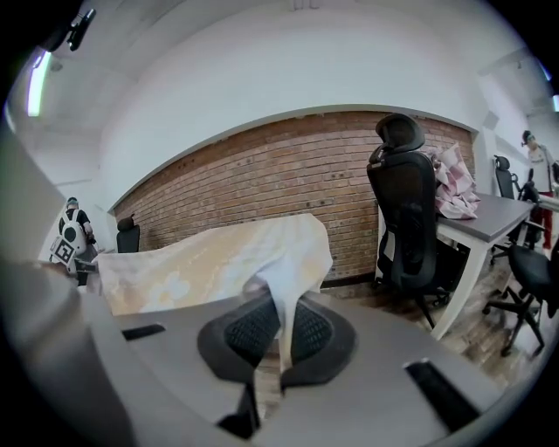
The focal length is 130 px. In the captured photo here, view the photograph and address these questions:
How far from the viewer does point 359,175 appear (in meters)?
0.83

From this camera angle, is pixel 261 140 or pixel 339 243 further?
pixel 339 243

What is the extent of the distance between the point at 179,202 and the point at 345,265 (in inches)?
68.44

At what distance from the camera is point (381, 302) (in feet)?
2.82

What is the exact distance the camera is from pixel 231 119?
0.74 m

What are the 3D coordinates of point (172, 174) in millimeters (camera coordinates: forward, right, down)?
(1096, -1129, -535)

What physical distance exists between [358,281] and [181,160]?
2070mm

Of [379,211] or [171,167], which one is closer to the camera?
[379,211]

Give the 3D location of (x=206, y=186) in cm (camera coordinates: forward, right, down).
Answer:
(106.3, -66.2, -34.8)

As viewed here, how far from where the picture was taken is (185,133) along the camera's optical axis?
81.3 cm

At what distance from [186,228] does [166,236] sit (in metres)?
0.47

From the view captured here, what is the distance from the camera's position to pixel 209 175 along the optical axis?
3.376ft

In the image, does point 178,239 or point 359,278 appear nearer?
point 359,278

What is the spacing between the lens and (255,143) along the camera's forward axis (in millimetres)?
886

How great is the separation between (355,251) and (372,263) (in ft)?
0.73

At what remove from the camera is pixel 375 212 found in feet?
2.88

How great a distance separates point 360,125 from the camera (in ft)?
2.35

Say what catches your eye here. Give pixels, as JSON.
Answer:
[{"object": "tablecloth", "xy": [218, 257]}]
